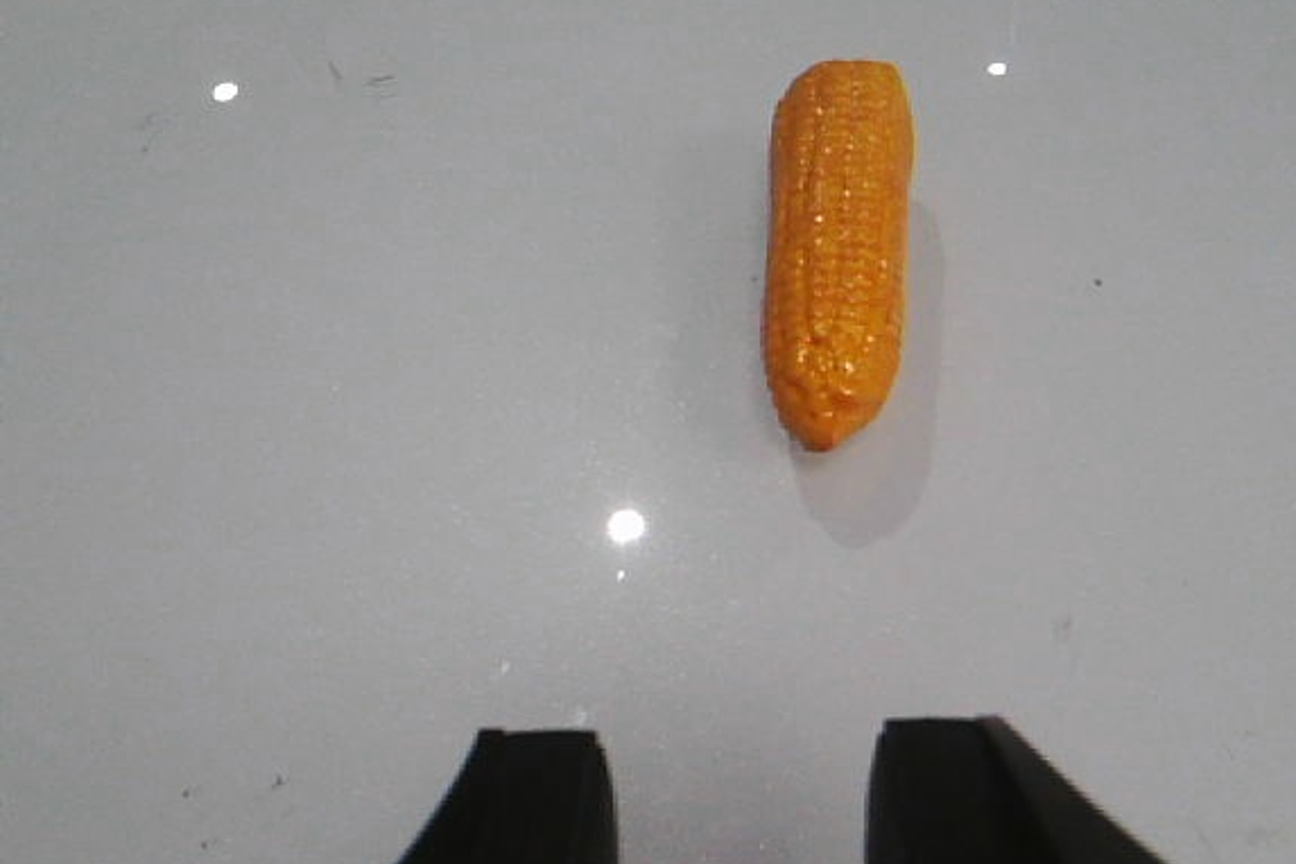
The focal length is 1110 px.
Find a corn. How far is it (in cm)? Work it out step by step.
Pixel: (842, 148)
Endpoints: (769, 252), (906, 258)
Apparent size = √((906 − 769)² + (258 − 252)²) = 137 px
True size ≈ 3.9 cm
Depth = focal length × true size / apparent size = 1110 × 3.9 / 137 = 31.6 cm
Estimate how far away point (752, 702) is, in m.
0.280
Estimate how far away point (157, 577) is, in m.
0.316
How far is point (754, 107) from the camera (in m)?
0.404
